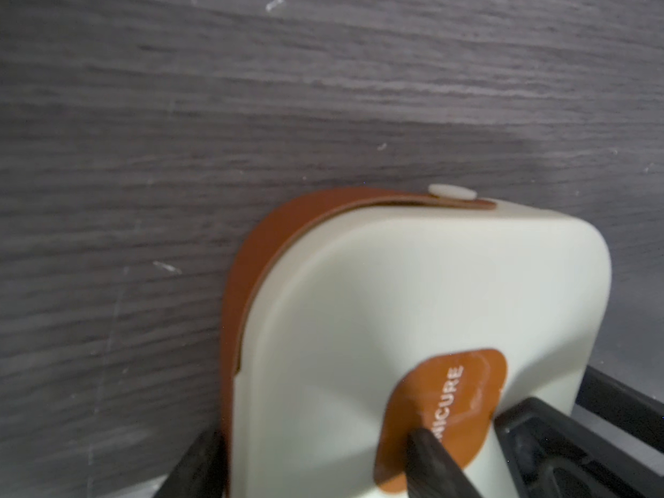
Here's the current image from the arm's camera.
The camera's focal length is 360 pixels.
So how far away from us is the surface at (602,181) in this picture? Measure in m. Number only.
0.133
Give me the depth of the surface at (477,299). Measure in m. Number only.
0.079
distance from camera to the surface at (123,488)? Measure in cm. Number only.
8.5
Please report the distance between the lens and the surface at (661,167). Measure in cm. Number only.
14.6
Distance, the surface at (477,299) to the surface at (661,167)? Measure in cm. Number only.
12.2
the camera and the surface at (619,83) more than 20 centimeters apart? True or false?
false
